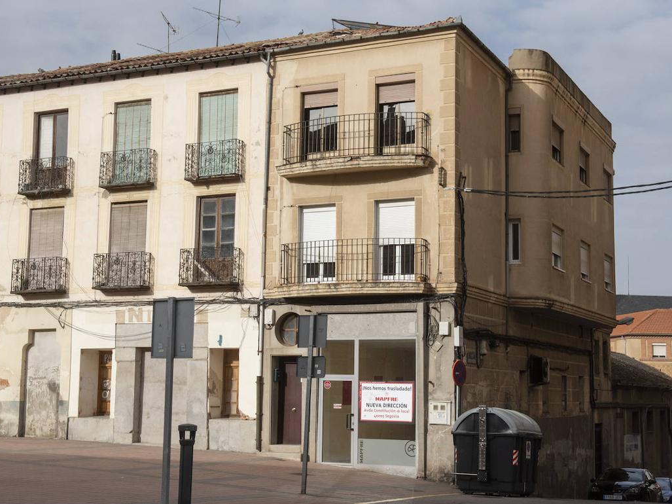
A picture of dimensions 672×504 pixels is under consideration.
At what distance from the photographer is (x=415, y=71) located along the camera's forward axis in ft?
75.8

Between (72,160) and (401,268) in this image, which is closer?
(401,268)

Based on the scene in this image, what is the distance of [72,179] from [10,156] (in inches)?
88.5

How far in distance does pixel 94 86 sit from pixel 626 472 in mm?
18048

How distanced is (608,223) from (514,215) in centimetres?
791

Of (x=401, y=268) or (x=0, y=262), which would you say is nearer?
(x=401, y=268)

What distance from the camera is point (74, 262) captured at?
2661 cm

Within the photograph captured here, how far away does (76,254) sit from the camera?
2660 cm

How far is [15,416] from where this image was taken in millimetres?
26661

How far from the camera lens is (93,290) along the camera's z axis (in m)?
26.2

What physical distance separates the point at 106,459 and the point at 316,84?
9821 millimetres

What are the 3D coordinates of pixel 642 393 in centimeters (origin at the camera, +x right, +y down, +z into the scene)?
(1226, 566, 4007)

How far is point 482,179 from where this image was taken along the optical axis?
2425cm

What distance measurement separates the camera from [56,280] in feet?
87.5

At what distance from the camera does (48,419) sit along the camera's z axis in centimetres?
2637

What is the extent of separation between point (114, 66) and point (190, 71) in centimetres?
247

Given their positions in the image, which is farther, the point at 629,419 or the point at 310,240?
the point at 629,419

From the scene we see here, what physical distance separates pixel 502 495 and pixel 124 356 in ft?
36.8

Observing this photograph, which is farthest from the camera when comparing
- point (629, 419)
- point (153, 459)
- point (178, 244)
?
point (629, 419)

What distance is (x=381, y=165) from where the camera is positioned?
22.6m

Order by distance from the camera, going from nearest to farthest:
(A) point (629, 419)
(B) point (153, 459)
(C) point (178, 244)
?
(B) point (153, 459), (C) point (178, 244), (A) point (629, 419)

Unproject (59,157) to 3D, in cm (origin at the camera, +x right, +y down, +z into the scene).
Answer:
(-737, -253, 2720)

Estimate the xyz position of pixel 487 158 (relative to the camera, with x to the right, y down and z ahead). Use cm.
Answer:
(372, -229, 2469)
